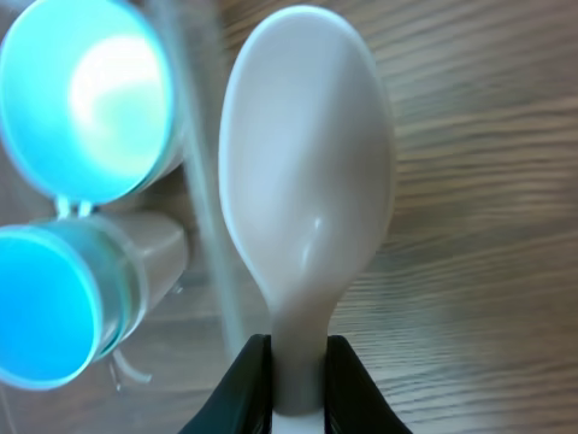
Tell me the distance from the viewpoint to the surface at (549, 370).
It's roughly 24.5 centimetres from the lens.
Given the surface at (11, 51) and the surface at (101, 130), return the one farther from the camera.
Farther: the surface at (101, 130)
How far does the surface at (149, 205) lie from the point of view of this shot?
That's 30.1 centimetres.
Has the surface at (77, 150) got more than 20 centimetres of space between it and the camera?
Yes.
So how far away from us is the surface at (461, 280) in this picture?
25.0 centimetres from the camera.
